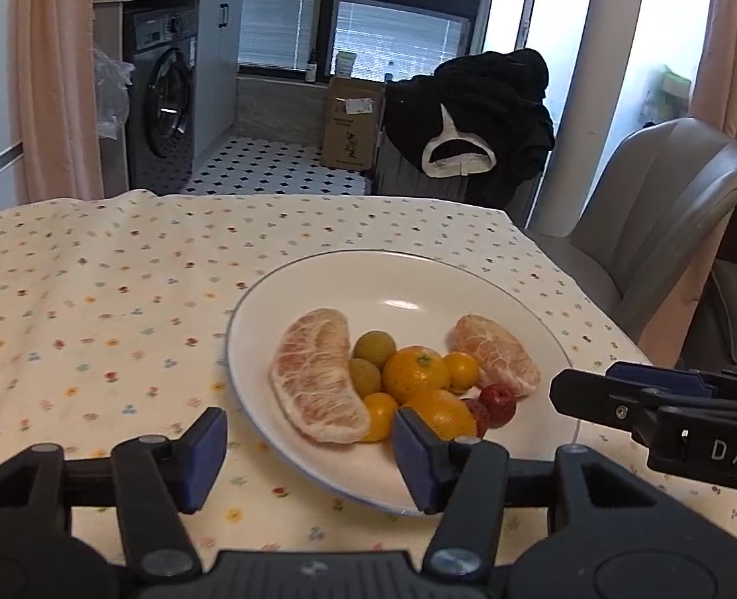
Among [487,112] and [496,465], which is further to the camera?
[487,112]

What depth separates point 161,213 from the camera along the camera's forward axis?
417 mm

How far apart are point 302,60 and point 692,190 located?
2.283m

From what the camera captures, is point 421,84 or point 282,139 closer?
point 421,84

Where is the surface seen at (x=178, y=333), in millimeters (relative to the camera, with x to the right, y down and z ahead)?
(-122, 22, 303)

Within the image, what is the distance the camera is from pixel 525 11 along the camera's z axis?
1598 mm

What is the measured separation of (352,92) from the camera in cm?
234.4

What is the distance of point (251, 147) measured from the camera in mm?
2548

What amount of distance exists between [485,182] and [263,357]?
1.027m

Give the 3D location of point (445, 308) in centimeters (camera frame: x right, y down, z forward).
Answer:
(5.5, 0.6, 34.7)

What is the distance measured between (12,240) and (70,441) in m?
0.243

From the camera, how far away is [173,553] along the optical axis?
59 mm

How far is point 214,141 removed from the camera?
2375 millimetres

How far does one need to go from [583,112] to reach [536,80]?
0.487ft

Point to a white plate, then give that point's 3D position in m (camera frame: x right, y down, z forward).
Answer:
[404,283], at (0.026, -0.011, 0.351)

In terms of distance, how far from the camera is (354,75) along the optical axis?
258.6cm

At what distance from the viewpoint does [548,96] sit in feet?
4.216

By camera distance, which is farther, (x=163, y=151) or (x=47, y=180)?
(x=163, y=151)
